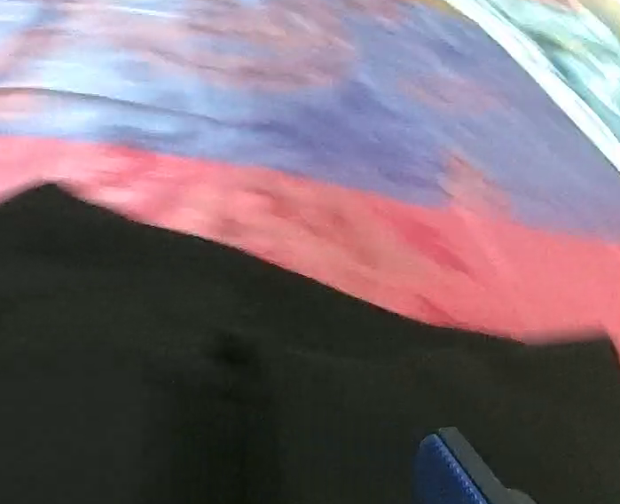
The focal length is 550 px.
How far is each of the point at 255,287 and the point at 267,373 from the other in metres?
0.053

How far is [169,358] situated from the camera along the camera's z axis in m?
0.216

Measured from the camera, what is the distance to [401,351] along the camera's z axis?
27.1 cm

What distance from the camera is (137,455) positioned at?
184mm

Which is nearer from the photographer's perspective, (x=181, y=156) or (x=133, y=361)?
(x=133, y=361)

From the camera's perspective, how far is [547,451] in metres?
0.241

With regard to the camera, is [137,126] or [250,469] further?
[137,126]

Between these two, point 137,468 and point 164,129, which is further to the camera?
point 164,129

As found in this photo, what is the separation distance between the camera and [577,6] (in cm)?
134.3

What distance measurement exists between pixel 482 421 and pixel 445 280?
0.151m

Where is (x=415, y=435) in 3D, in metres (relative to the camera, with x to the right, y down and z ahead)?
(0.047, 0.076, 0.222)

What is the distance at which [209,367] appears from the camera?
21.9cm

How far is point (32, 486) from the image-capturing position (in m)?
0.158

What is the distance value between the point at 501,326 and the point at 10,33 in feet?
1.631

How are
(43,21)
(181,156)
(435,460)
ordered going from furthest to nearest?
(43,21) > (181,156) > (435,460)

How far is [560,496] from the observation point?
22.1 centimetres

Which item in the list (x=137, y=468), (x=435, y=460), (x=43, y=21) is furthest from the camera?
(x=43, y=21)

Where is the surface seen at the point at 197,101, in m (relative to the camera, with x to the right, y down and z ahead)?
(-0.091, -0.127, 0.443)

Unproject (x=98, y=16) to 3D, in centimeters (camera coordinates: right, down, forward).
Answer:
(-21.6, -25.8, 51.8)

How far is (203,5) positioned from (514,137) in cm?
42.8

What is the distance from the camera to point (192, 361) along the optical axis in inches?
8.62

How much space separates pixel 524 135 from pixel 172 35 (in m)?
0.471

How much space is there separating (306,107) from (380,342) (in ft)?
0.966
